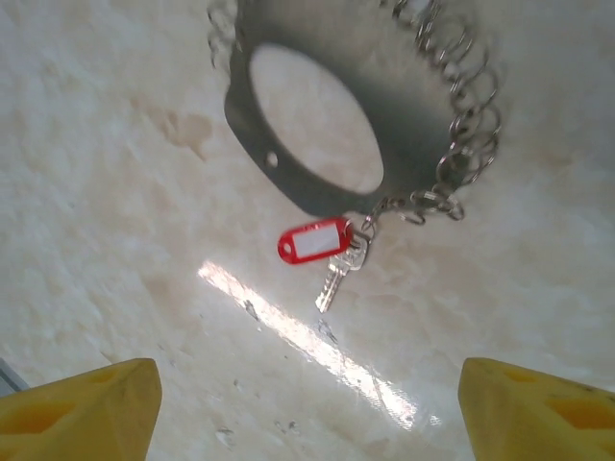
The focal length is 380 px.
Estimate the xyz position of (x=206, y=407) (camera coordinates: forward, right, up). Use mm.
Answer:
(270, -73, -125)

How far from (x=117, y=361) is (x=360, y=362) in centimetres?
19.7

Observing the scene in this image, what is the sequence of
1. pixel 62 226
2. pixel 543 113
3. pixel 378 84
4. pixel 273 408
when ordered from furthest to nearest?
pixel 62 226, pixel 273 408, pixel 378 84, pixel 543 113

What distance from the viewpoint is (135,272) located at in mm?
284

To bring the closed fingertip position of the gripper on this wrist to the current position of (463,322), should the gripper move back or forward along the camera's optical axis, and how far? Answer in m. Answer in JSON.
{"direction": "forward", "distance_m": 0.111}

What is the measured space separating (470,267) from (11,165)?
376 mm

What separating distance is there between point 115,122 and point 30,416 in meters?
0.257

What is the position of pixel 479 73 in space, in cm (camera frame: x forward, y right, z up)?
(19.3, 8.8, 8.3)

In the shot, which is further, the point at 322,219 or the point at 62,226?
the point at 62,226

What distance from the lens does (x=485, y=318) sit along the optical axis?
20.0 cm

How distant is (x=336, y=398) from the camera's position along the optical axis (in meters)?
0.234

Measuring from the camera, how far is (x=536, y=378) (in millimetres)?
77

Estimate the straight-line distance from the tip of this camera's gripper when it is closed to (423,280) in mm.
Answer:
134

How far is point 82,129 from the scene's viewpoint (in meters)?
0.293

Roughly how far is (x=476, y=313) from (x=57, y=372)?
0.340 m

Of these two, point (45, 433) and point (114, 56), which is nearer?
point (45, 433)

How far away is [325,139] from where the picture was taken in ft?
0.736

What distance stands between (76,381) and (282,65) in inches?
8.10

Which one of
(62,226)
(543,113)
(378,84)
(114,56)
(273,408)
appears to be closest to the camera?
(543,113)

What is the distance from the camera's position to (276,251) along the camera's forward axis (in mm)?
241

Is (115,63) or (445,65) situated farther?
(115,63)

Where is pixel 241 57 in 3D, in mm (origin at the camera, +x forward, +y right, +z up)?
(240, -42, 113)

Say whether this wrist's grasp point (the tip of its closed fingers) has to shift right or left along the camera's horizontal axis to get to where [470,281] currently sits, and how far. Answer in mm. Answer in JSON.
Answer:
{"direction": "right", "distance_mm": 86}

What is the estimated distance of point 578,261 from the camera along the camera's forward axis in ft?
0.602

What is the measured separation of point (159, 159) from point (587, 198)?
0.259m

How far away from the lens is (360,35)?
0.212 metres

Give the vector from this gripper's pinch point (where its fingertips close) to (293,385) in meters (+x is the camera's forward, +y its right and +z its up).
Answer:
(0.150, -0.010, -0.062)
